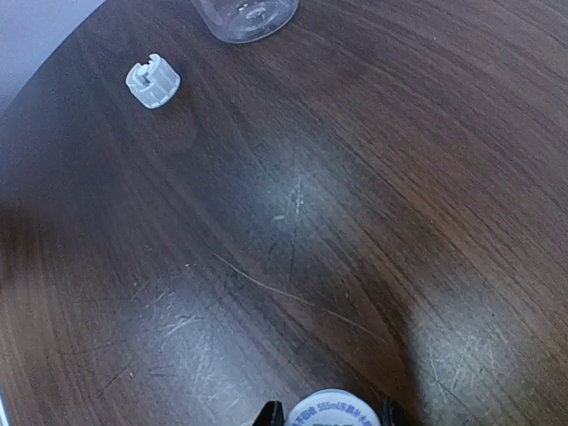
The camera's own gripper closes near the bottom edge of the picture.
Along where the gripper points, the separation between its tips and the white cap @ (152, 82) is 153 mm.
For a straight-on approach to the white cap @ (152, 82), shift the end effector 117 mm left and 106 mm up.
